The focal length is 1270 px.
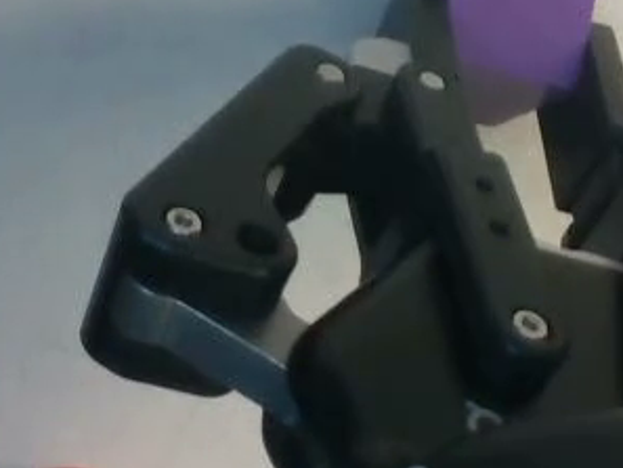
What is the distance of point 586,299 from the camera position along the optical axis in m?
0.16

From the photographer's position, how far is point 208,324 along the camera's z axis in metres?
0.15

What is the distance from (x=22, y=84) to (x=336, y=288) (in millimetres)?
92

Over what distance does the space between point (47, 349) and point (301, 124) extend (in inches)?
6.36

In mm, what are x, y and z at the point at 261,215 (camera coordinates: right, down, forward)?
(-6, -2, 162)

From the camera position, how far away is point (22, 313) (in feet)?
1.03

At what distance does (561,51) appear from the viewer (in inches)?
9.69

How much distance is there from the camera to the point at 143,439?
1.138 feet

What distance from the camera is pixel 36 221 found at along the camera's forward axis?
29.7 cm

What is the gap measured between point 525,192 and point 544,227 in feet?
0.04

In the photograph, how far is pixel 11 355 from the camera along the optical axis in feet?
1.06

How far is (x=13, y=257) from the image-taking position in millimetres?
304

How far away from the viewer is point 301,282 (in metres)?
0.31

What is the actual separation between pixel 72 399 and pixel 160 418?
0.02 metres

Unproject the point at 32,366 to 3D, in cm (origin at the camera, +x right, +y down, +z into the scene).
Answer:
(-7.1, 3.4, 32.7)

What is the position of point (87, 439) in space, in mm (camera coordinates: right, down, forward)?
(-61, 56, 346)
